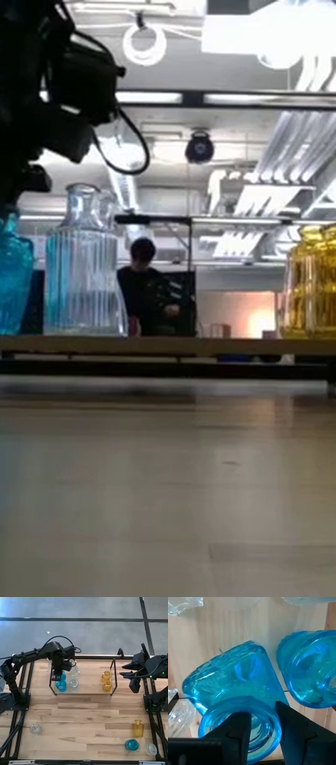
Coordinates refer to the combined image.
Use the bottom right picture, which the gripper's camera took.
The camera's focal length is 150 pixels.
The round blue vase at pixel x=322, y=667 lies to the gripper's right.
